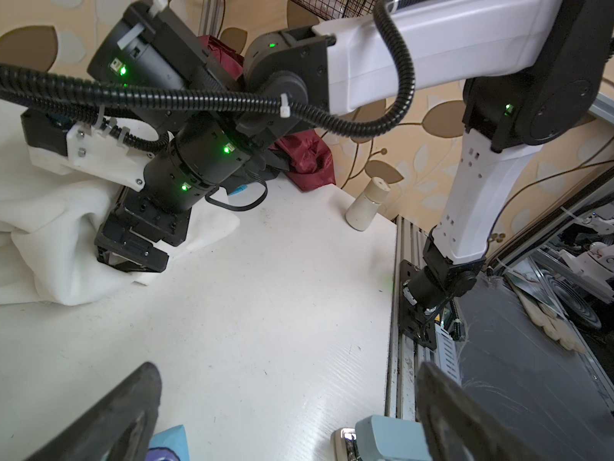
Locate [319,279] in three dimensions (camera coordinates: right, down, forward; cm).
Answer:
(2.1, 8.1, 46.0)

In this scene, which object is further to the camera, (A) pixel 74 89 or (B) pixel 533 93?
(B) pixel 533 93

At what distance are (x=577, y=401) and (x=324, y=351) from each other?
57.0 centimetres

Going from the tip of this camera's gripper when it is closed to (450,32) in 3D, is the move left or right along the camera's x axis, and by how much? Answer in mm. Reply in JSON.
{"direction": "right", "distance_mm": 120}

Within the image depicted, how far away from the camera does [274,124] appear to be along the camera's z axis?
0.20 meters

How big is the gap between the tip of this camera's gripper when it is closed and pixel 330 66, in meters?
0.19

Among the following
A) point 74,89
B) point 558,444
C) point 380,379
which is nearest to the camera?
point 74,89

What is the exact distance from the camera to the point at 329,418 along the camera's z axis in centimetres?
31.0

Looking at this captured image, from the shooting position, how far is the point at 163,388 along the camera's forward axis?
25.3 centimetres

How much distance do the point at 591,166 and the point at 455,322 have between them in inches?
18.14

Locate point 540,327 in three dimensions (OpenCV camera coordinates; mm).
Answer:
(591, 231, 697)

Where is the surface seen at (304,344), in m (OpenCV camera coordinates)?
(-0.004, 0.149, 0.361)

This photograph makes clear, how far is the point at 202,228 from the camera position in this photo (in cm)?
41.5

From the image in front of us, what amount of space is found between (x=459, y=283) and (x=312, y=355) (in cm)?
27.3

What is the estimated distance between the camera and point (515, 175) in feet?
1.07

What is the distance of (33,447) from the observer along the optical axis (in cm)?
19.0

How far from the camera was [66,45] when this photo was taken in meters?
0.43

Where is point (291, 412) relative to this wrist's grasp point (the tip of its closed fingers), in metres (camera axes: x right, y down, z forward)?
(-0.011, 0.144, 0.201)

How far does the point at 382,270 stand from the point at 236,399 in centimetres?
38.3

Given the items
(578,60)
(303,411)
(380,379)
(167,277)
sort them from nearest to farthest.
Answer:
(578,60)
(303,411)
(167,277)
(380,379)

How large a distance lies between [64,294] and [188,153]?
195mm

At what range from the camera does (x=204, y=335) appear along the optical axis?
307 millimetres

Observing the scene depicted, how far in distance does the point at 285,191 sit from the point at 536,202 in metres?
0.63

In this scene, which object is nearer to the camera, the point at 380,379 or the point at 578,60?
the point at 578,60

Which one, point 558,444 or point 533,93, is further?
point 558,444

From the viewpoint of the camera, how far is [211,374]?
0.925 feet

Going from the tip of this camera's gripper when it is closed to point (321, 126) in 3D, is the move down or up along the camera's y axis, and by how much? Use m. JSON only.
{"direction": "up", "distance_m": 0.117}
